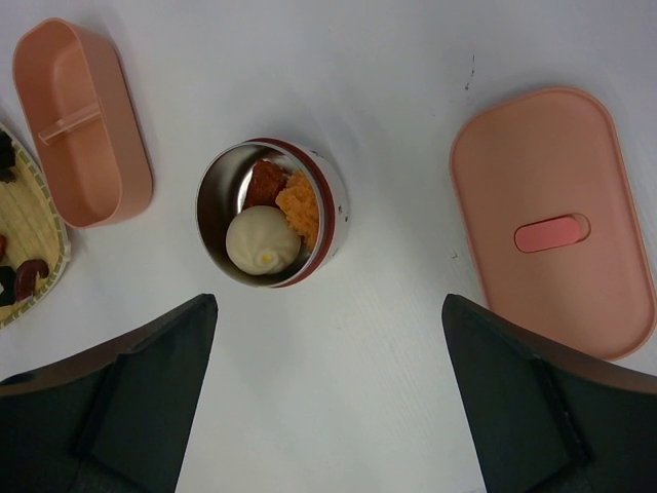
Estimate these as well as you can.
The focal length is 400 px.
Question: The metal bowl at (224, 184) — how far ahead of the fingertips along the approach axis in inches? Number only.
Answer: 6.9

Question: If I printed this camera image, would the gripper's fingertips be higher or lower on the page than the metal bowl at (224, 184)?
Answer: lower

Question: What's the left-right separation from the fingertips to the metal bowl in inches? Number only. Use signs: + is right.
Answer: -3.4

